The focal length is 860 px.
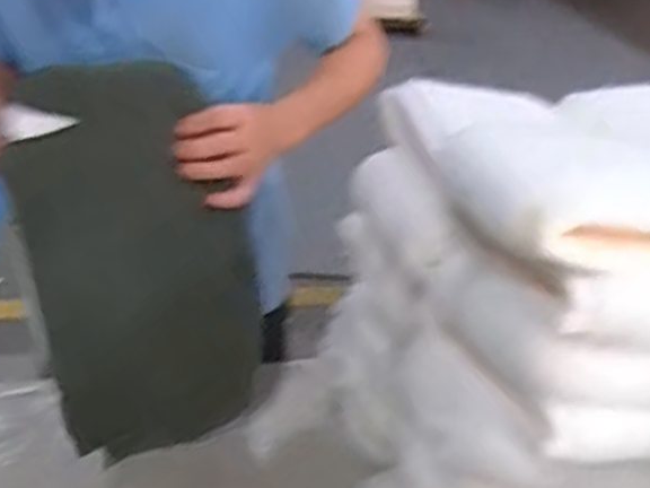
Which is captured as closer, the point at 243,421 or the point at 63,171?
the point at 63,171

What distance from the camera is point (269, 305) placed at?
1.221m

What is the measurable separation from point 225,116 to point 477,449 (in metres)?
0.423

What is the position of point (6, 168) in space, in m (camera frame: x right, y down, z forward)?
(-0.313, -0.074, 0.845)

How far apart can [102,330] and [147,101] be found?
0.252m

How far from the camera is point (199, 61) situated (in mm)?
1069

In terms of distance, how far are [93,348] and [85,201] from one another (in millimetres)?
169

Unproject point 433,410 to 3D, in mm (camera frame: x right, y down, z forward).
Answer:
(96, 147, 751)

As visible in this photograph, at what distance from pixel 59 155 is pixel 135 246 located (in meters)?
0.123

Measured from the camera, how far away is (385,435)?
940 millimetres

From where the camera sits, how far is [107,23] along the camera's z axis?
1.020 meters

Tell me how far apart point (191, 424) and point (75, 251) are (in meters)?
0.265

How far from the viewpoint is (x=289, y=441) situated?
40.23 inches

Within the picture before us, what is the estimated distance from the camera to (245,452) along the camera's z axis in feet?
3.306

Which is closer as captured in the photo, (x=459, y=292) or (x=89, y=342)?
(x=459, y=292)

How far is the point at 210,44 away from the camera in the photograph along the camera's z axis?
1063 millimetres

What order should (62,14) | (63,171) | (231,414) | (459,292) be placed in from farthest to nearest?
(62,14) > (231,414) > (63,171) > (459,292)

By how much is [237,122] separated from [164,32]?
217mm

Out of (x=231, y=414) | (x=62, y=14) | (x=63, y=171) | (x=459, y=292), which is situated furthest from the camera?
(x=62, y=14)

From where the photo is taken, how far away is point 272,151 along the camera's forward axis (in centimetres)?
94.1

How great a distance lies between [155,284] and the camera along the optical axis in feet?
3.034

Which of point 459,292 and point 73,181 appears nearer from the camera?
point 459,292

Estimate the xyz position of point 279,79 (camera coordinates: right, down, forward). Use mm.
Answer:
(-59, -211, 1107)
